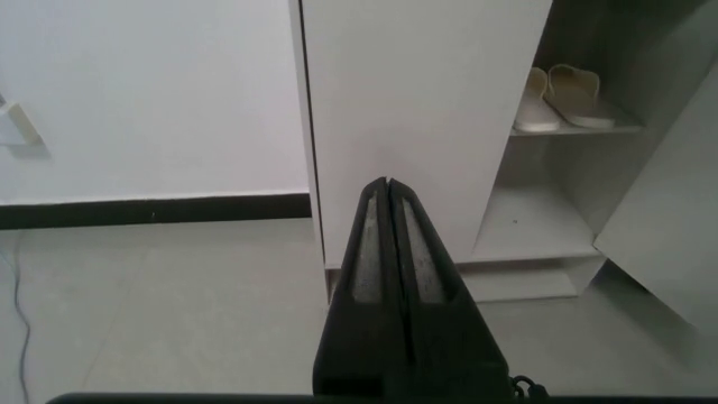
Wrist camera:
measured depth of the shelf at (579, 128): 533mm.
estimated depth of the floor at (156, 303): 723mm.
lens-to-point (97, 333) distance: 678mm.
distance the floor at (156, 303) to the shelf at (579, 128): 806mm.
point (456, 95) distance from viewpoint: 411mm.
